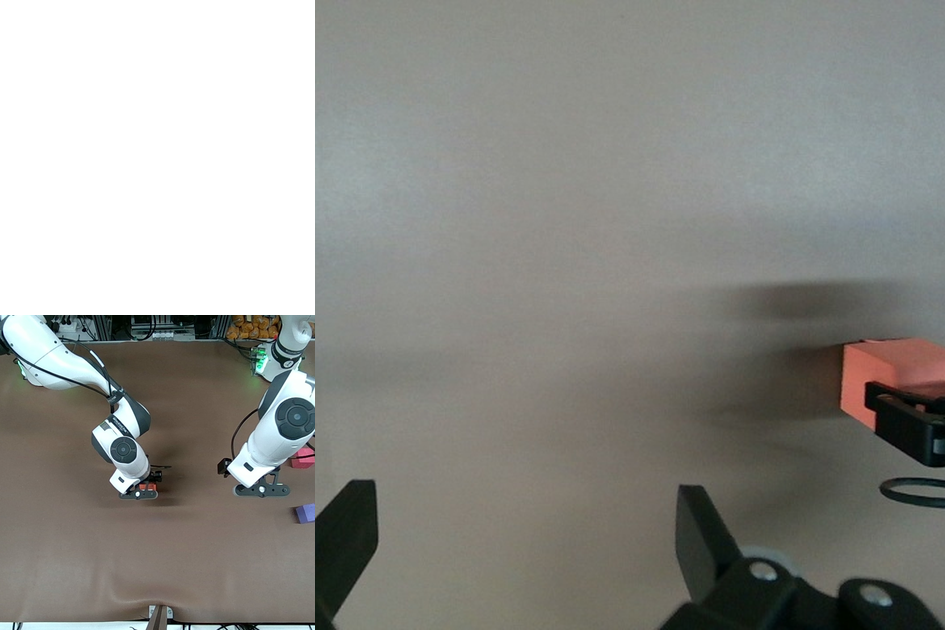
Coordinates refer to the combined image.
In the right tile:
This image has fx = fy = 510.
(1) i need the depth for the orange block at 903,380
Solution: Maybe 37.0cm.
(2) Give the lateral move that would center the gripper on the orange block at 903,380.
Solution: That's 26.2cm to the right.
